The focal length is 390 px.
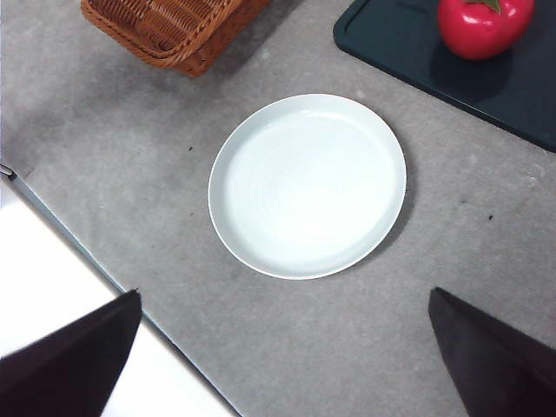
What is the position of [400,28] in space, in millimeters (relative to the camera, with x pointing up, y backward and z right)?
(186, -409, 119)

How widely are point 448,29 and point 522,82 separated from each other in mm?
83

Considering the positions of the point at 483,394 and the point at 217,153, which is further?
the point at 217,153

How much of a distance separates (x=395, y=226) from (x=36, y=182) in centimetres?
41.3

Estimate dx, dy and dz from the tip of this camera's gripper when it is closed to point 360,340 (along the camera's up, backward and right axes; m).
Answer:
(-0.078, -0.195, 0.060)

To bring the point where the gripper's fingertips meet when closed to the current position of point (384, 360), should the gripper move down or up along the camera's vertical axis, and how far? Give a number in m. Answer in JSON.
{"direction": "down", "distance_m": 0.091}

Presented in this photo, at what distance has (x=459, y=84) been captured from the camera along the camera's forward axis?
0.369 metres

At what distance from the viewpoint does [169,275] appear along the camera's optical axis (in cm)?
38.1

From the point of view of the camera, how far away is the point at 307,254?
350 mm

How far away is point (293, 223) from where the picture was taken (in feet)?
1.194

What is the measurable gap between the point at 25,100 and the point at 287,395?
19.72 inches

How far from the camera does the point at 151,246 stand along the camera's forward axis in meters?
0.398

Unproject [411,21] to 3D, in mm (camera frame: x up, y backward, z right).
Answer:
(193, -408, 131)

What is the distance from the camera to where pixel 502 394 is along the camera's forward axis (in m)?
0.087

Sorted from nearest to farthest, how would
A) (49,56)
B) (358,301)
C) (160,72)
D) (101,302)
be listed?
(358,301)
(101,302)
(160,72)
(49,56)

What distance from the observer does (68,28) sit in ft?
1.819

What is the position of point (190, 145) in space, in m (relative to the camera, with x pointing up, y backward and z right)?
(0.068, -0.430, -0.104)

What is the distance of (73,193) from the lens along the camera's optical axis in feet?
1.466

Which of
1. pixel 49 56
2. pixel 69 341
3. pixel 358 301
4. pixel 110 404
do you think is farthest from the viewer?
pixel 49 56

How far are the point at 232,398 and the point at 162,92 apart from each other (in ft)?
1.123

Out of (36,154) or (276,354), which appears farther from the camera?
(36,154)

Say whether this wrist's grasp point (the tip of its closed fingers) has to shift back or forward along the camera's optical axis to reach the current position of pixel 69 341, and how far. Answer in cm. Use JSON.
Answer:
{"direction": "back", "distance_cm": 3.4}

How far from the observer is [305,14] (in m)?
0.452

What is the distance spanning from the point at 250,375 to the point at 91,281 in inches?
7.65

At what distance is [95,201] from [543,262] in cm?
43.2

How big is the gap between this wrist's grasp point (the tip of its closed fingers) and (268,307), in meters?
0.231
